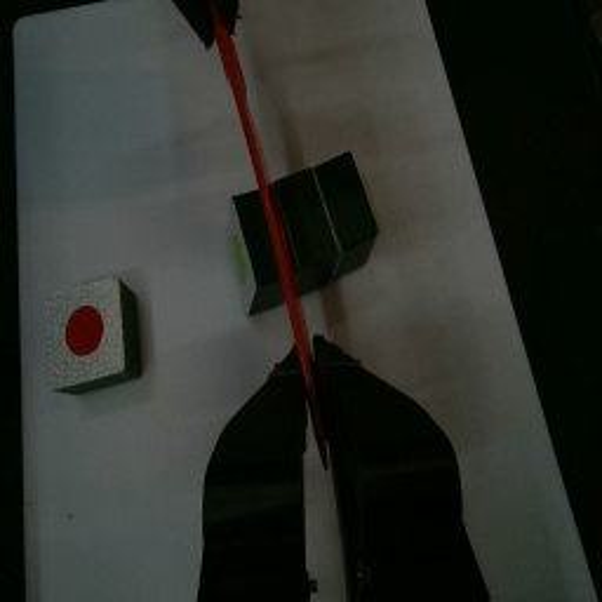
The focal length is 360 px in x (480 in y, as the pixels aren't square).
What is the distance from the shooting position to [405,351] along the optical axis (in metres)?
0.190

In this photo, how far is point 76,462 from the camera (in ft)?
0.591

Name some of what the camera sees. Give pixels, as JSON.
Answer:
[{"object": "roll", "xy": [302, 233]}]

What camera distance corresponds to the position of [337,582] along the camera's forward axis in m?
0.168

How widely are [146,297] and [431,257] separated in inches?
6.18

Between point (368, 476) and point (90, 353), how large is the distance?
0.497 ft

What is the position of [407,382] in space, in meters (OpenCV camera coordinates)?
(0.054, 0.031, 0.187)

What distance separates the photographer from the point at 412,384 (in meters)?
0.187

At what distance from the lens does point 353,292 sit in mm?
197

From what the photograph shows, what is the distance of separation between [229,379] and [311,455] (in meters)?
0.051

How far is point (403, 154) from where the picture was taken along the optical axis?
0.213 m

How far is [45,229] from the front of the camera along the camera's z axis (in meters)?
0.204

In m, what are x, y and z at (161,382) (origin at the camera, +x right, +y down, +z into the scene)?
(-0.073, 0.031, 0.187)

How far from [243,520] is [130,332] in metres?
0.137

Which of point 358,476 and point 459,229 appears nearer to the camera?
point 358,476

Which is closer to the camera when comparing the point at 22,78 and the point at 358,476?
the point at 358,476

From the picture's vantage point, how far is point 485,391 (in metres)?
0.185
